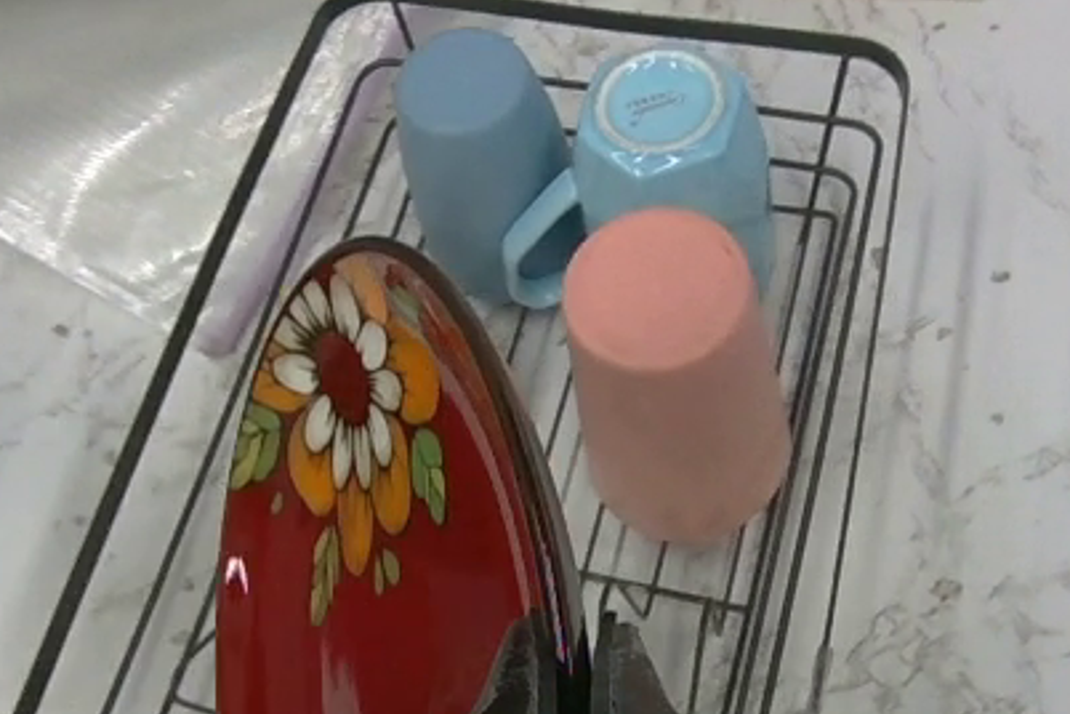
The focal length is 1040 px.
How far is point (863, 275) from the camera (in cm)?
49.1
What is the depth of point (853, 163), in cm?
51.3
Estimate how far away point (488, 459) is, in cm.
15.6
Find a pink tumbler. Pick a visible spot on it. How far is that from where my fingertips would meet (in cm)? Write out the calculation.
Where the fingertips would meet: at (580, 646), depth ≈ 14.9 cm
Pink tumbler: at (680, 398), depth ≈ 33.1 cm
Ahead = object depth - fingertip depth = 33.1 - 14.9 = 18.2 cm
Right of the fingertips ≈ 2.9 cm
Down from the fingertips ≈ -5.3 cm
Distance = √(ahead² + right² + down²) = √(18.2² + 2.9² + (-5.3)²) = 19.2 cm
